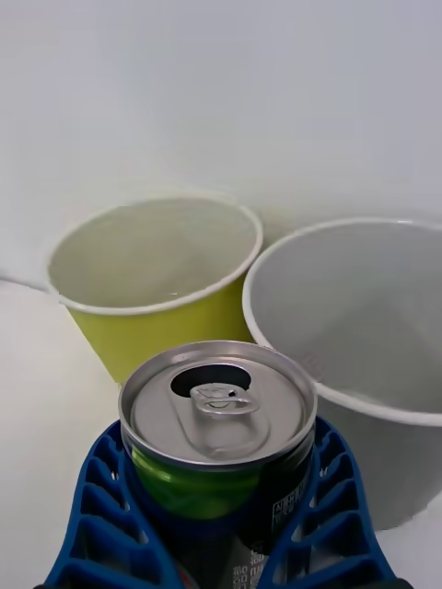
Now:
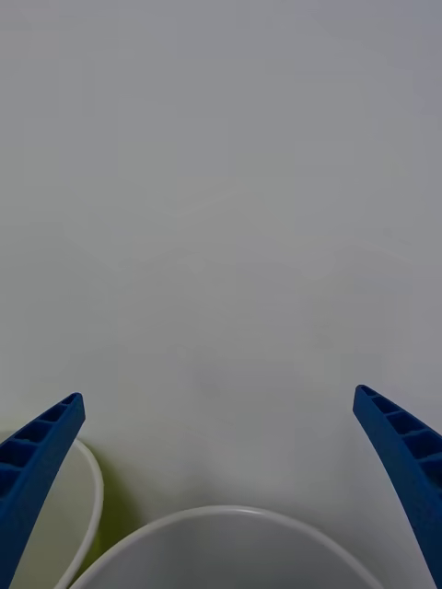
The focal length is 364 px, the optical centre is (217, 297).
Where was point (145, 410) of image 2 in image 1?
[291, 155]
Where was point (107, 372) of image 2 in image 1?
[256, 124]
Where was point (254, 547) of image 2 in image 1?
[384, 251]
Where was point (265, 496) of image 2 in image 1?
[392, 217]
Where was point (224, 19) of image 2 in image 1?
out of view
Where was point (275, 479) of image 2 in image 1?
[404, 199]
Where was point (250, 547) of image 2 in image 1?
[381, 251]
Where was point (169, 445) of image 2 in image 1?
[310, 185]
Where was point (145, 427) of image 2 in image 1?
[289, 172]
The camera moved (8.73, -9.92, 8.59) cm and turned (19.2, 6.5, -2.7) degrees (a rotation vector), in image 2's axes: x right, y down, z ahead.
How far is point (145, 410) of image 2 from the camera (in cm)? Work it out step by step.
Same point in image 1: (291, 155)
Lens distortion: small
Without the rotation = (291, 155) rotated by (-19.2, -6.5, 2.7) degrees = (248, 287)
Shift in y = 287 − 410 = -123 px
Pixels from centre = 287 − 297 = -10 px
Depth = (focal length × move down − pixels from centre × move ahead) ÷ shift = (364 × (-9.92) − (-10) × 8.59) ÷ (-123) = (-3610.88 − (-85.9)) ÷ (-123) = -3524.98 ÷ (-123) = 28.7 cm
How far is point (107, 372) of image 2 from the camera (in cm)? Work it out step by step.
Same point in image 1: (256, 124)
Lens distortion: small
Without the rotation = (256, 124) rotated by (-19.2, -6.5, 2.7) degrees = (217, 259)
Shift in y = 259 − 372 = -113 px
Pixels from centre = 259 − 297 = -38 px
Depth = (focal length × move down − pixels from centre × move ahead) ÷ shift = (364 × (-9.92) − (-38) × 8.59) ÷ (-113) = (-3610.88 − (-326.42)) ÷ (-113) = -3284.46 ÷ (-113) = 29.1 cm
